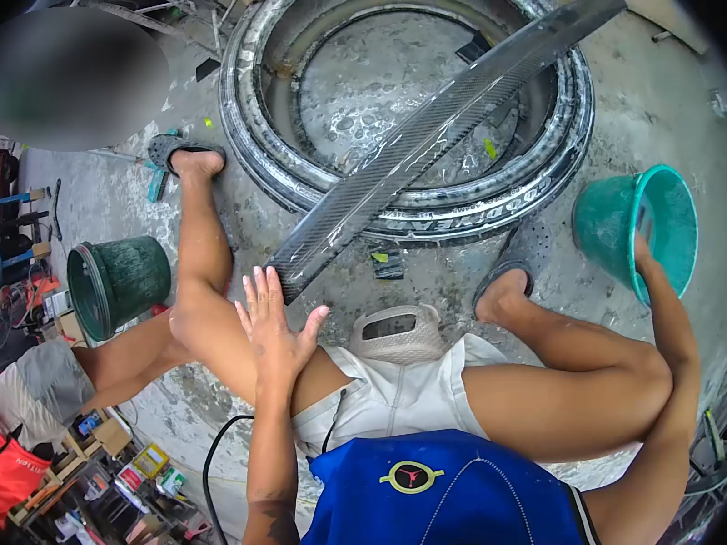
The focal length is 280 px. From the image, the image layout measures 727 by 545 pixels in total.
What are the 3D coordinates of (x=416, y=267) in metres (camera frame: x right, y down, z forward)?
(0.122, -0.012, 0.642)

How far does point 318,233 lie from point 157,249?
0.709 m

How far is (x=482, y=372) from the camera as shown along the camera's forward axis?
0.389 meters

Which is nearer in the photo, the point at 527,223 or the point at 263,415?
the point at 263,415

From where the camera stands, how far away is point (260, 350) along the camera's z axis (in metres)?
0.361

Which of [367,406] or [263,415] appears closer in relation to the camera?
[263,415]

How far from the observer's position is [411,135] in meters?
0.335

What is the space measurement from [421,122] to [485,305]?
396mm

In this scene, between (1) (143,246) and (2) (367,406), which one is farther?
(1) (143,246)

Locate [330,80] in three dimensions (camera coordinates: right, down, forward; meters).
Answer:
(-0.074, -0.468, 0.556)

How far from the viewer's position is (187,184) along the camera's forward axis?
0.536 metres

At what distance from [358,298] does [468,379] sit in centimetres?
36.2

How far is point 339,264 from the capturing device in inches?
26.46

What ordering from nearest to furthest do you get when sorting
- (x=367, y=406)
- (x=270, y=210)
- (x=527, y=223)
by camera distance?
(x=367, y=406), (x=527, y=223), (x=270, y=210)

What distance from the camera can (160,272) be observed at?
738 mm

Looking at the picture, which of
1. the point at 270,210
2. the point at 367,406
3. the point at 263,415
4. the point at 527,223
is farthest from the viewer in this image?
the point at 270,210

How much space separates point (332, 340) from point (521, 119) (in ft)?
2.348

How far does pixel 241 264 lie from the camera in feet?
2.344

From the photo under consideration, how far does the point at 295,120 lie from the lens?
56.7cm

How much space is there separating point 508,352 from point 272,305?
58.5 centimetres

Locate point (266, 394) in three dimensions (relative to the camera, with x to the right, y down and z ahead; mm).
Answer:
(-136, 170, 348)

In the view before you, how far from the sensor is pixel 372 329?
69.3cm

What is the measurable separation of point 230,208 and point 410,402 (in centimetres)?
64.2
